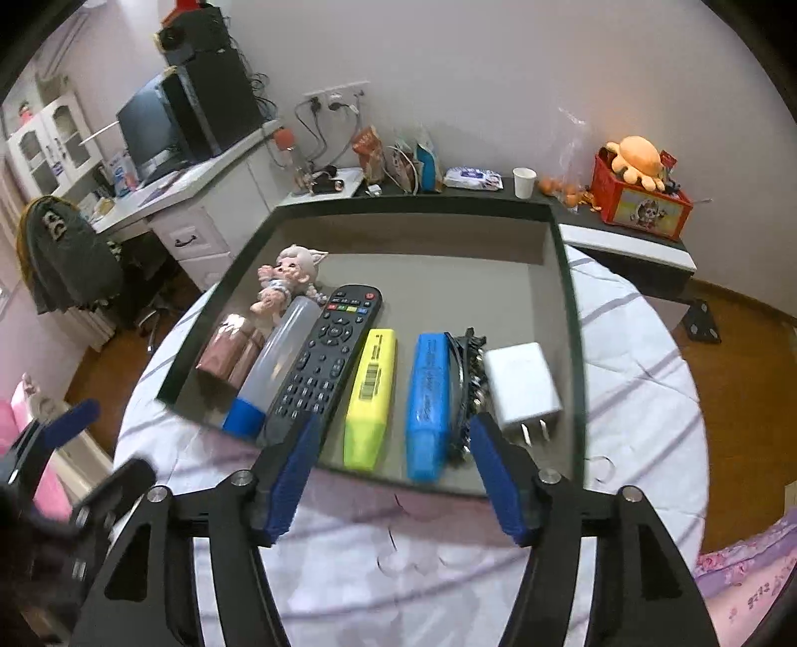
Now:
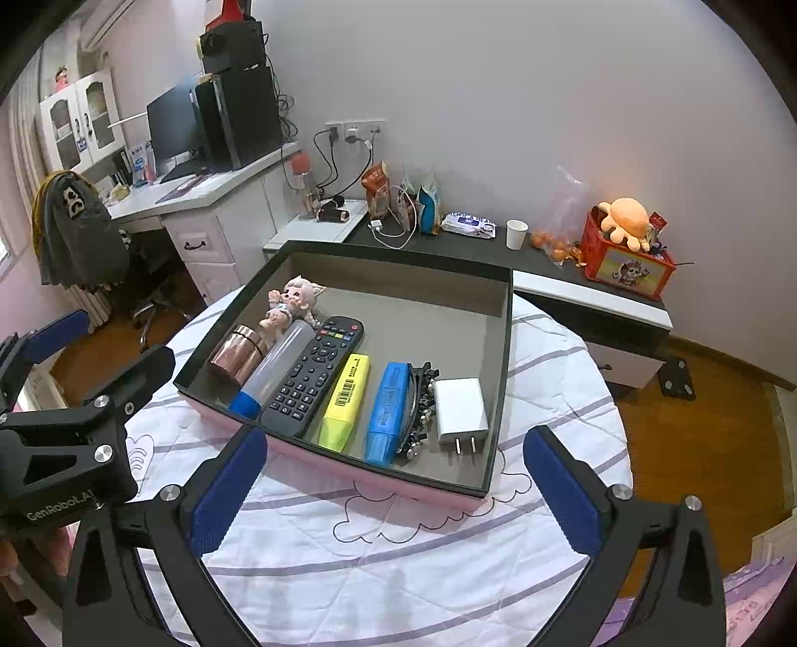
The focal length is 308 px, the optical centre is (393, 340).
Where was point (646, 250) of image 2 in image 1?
[661, 189]
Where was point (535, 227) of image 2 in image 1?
[541, 174]
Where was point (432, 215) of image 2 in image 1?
[433, 171]
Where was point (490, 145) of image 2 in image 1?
[483, 93]
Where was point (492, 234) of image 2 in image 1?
[499, 185]
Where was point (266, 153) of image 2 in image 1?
[246, 134]
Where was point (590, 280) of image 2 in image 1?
[608, 224]
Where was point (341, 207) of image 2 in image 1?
[335, 176]
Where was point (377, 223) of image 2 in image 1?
[376, 187]
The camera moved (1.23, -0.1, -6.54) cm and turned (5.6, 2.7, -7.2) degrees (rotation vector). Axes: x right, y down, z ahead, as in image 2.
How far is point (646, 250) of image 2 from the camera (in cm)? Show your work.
Match in image 1: (661, 189)
Lens distortion: too large to triangulate
Depth by eye: about 70.0 cm
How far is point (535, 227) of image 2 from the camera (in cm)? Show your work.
Match in image 1: (541, 174)
Lens distortion: too large to triangulate
Depth by eye: about 100.9 cm
